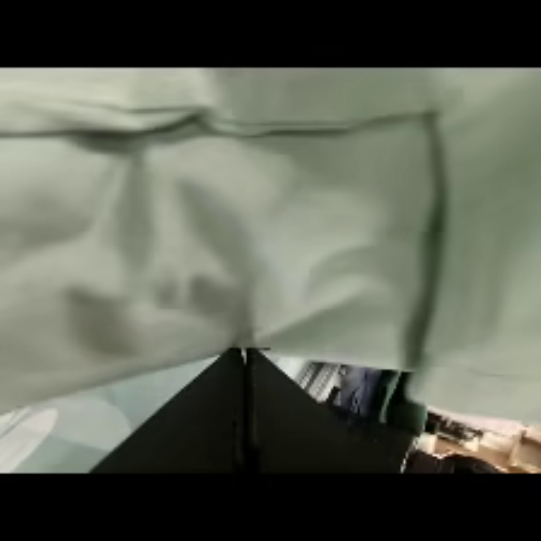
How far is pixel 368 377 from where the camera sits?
440 millimetres
